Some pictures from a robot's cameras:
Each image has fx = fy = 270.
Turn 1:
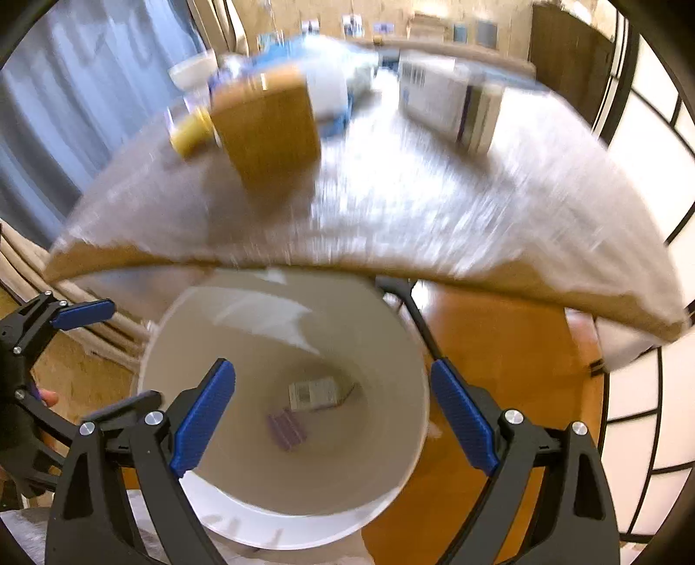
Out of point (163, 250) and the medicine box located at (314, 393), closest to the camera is point (163, 250).
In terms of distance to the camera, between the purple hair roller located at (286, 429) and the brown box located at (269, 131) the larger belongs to the purple hair roller.
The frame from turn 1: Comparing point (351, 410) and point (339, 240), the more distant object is point (351, 410).
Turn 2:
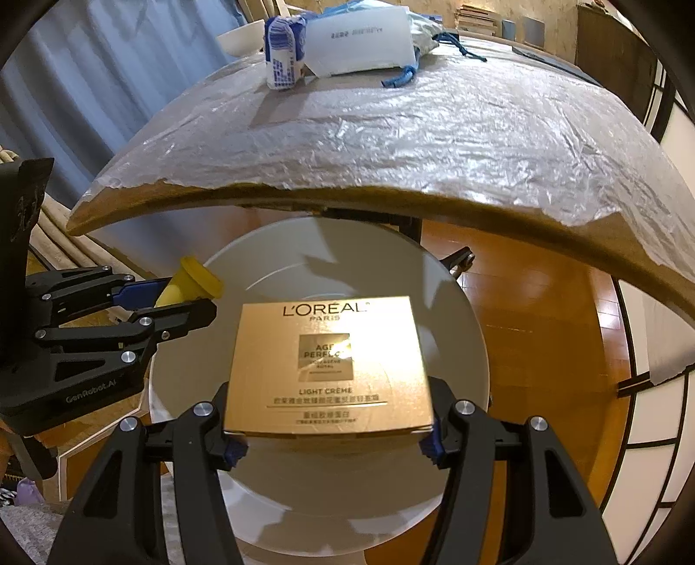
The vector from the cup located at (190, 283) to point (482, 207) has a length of 0.150 metres.
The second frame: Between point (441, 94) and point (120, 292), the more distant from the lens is point (120, 292).
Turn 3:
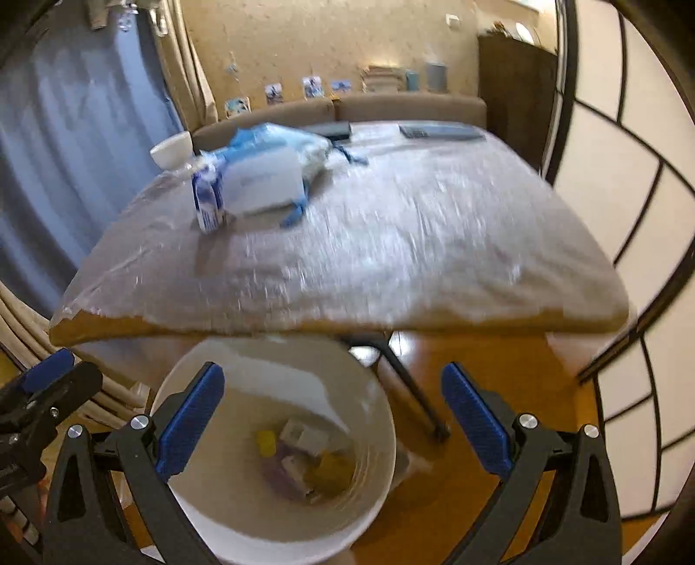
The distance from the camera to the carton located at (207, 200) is 0.223 metres.
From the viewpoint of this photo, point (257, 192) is 0.242 metres away.
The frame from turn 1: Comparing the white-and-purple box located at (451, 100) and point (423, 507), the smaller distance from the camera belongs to the white-and-purple box located at (451, 100).
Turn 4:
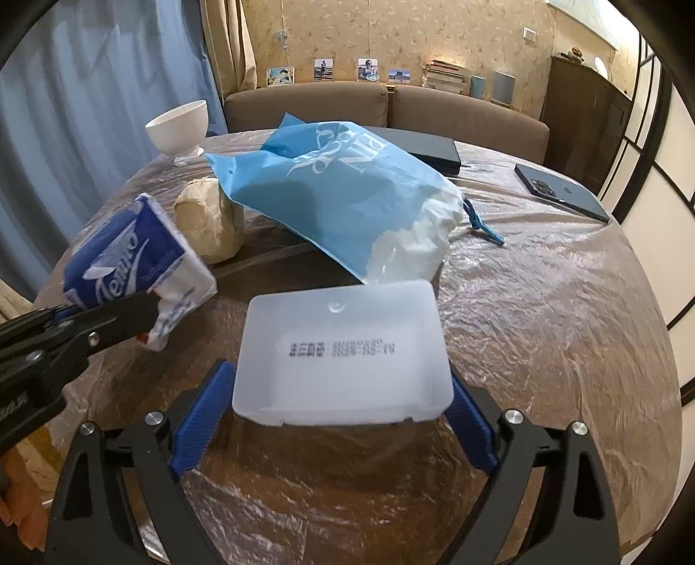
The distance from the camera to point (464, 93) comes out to 1.110 metres.
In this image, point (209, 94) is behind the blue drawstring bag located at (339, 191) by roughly 0.948 metres.
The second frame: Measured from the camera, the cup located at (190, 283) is 0.138 metres away.
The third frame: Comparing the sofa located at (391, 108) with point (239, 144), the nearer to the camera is point (239, 144).
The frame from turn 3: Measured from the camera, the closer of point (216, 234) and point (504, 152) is point (216, 234).
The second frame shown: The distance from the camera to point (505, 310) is 0.906 metres.
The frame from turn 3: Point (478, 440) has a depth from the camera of 0.069 metres.
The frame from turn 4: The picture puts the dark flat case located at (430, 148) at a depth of 0.228 metres.
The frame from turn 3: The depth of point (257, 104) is 1.440 metres.
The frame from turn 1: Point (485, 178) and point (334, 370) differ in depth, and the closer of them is point (485, 178).
